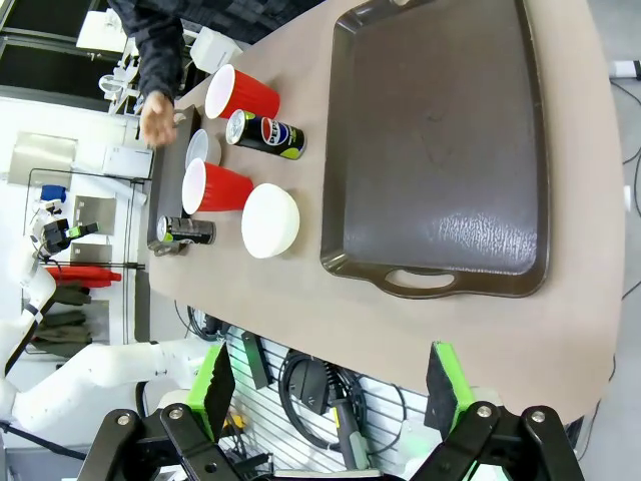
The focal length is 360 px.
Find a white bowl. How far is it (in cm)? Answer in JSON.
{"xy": [270, 224], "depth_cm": 52.8}
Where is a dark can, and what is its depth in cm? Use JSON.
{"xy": [250, 130], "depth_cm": 48.0}
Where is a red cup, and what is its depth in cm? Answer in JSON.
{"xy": [234, 90], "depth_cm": 53.5}
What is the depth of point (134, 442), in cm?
8.6
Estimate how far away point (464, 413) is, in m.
0.097
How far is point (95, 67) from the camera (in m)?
2.784
